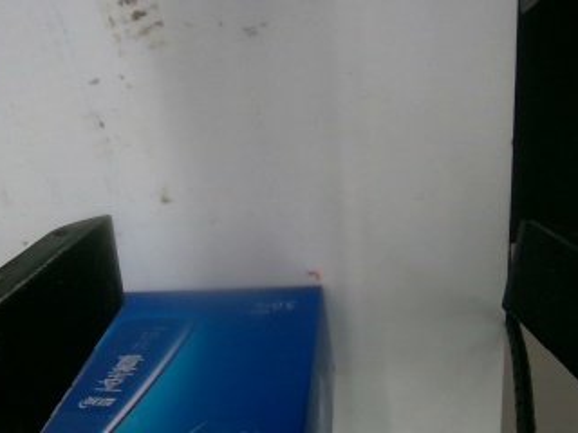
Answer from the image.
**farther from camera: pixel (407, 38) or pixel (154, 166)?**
Pixel (154, 166)

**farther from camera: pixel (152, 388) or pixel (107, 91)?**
Pixel (107, 91)

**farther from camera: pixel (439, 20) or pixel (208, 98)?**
Pixel (208, 98)

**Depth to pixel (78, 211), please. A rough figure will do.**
328 mm

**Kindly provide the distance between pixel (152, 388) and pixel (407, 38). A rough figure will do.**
266 mm

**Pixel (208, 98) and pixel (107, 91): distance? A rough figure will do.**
80 mm

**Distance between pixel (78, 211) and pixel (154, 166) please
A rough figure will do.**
87 mm

